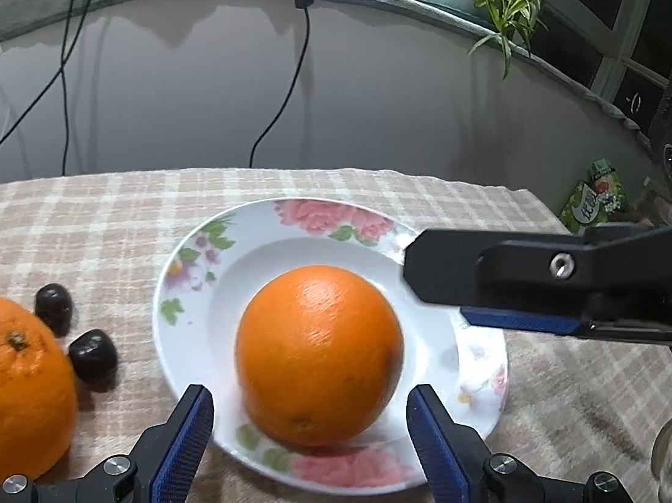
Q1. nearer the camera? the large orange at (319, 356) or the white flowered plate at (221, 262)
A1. the large orange

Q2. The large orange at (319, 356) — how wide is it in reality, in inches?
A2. Looks like 2 in.

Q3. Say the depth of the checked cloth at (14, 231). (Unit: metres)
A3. Roughly 0.20 m from the viewpoint.

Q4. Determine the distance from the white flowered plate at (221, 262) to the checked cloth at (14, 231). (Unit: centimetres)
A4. It comes to 17 cm.

